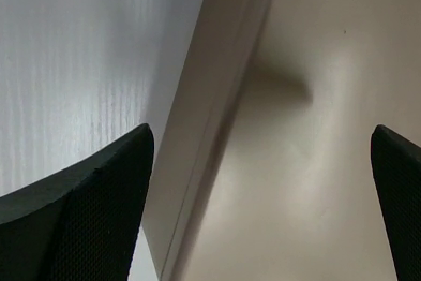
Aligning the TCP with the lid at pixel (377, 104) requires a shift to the right.
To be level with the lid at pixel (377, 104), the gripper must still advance 2.6 cm.
